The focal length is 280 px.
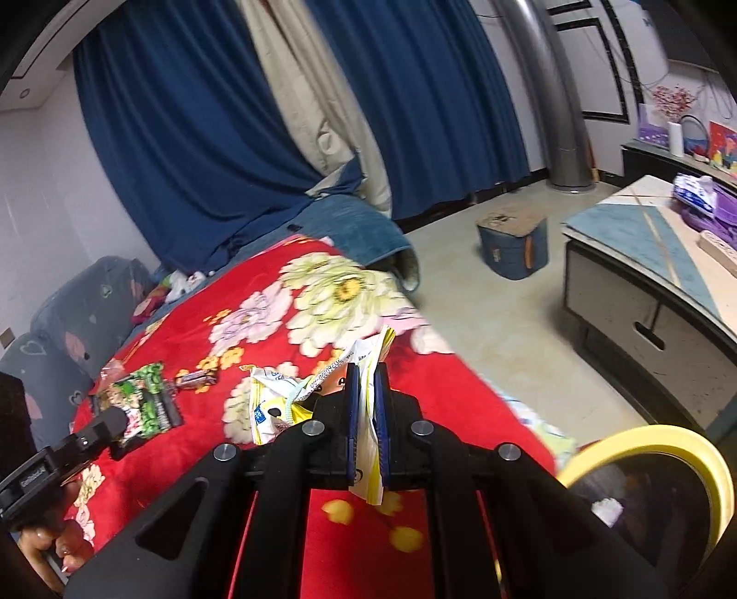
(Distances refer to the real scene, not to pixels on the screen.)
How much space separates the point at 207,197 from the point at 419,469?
173.3 cm

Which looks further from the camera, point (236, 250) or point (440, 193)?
point (440, 193)

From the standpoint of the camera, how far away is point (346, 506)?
149 mm

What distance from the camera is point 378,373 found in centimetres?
11.1

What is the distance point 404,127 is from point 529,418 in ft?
5.786

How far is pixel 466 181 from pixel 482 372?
142.5 cm

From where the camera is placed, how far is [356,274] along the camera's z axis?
14.15 inches

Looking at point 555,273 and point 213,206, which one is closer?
point 555,273

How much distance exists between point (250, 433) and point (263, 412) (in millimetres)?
128

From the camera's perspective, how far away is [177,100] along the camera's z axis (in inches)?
41.50

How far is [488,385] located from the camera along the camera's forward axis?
0.190 m

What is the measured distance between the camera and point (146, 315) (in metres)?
1.179

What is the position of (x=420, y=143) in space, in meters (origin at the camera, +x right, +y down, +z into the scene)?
(0.338, -1.000, 1.548)

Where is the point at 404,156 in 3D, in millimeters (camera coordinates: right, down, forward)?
(236, -913, 1587)

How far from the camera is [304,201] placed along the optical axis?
1529 millimetres

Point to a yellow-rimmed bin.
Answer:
[653,437]

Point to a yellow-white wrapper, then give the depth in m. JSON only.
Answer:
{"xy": [368, 442], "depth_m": 0.102}

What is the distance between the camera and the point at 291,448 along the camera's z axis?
0.068 m
